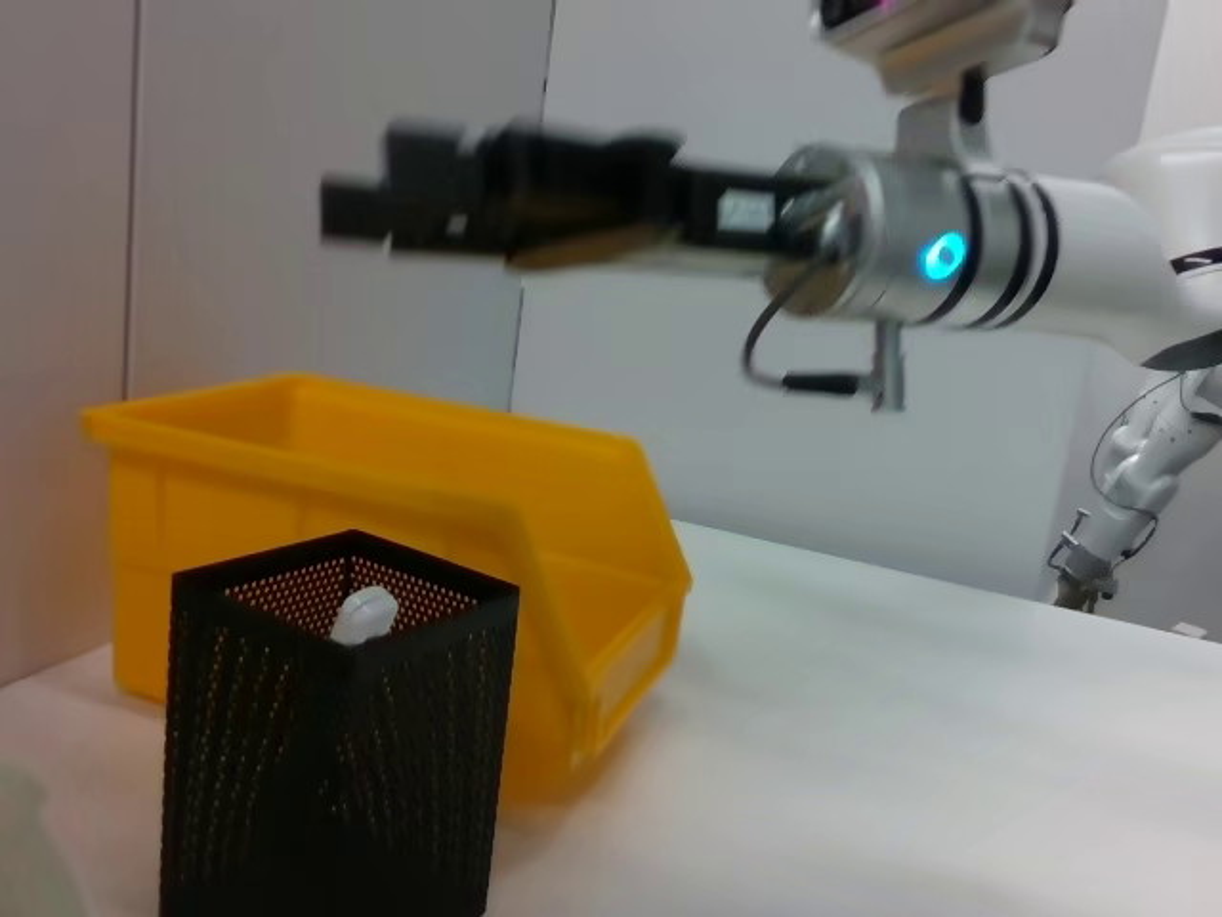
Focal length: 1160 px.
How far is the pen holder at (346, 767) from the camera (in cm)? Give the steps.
Real span: about 9.6 cm
Edge pixels: (167, 720), (505, 732)
Apparent span = sqrt((505 - 167)^2 + (732 - 720)^2) = 338 px
Depth = focal length * real span / apparent span = 1160 * 9.6 / 338 = 32.9 cm
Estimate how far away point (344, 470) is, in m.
0.413
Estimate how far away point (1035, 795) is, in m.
0.502
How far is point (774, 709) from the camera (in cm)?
55.2
